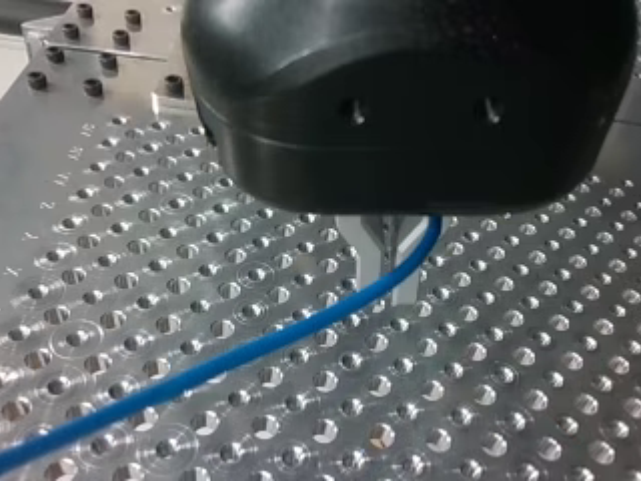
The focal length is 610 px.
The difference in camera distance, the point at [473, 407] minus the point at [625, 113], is -0.182 m.
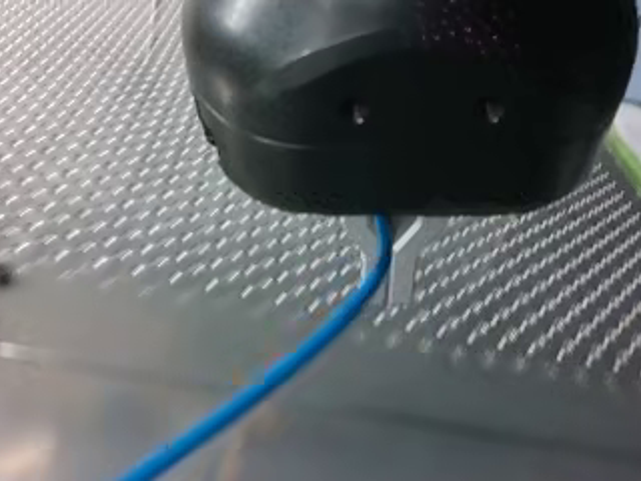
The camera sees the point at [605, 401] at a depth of 0.349 m.
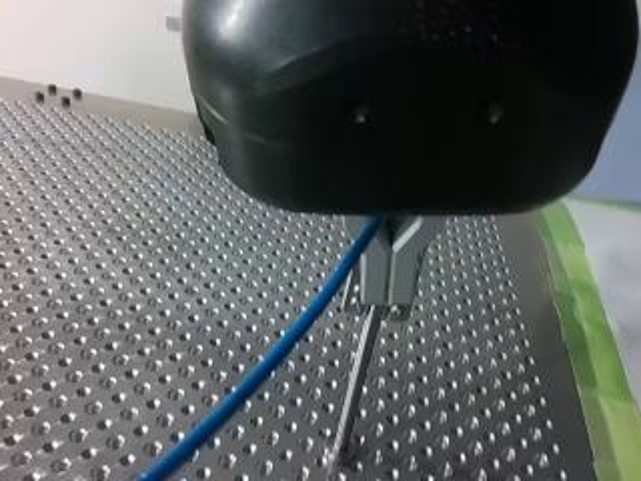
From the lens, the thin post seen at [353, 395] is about 0.314 m away.
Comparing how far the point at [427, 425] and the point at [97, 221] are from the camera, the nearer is the point at [427, 425].
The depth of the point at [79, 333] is 0.392 m.
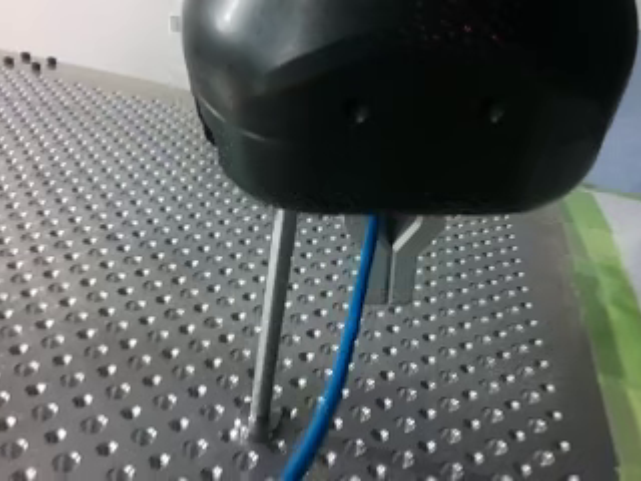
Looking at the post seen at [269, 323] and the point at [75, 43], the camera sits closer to the post seen at [269, 323].
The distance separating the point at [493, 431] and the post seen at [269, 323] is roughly 0.118 m.
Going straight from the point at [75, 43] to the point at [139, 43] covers 0.113 m.
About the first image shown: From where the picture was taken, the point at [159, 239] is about 0.265 m away.
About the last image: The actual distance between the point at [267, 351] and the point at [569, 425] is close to 0.151 m.
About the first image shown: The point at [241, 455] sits 0.197 m from the camera.
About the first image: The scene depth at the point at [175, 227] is 0.271 m.
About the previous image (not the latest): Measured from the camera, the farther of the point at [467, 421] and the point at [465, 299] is the point at [465, 299].
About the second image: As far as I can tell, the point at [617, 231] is 0.541 m from the camera.
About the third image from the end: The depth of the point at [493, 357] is 0.355 m.
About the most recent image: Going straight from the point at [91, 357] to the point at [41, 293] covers 0.054 m.
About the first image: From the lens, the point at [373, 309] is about 0.250 m away.
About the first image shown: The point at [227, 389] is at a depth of 0.215 m.
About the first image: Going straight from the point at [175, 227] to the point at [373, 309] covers 0.095 m.
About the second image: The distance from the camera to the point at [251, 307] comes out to 0.336 m.
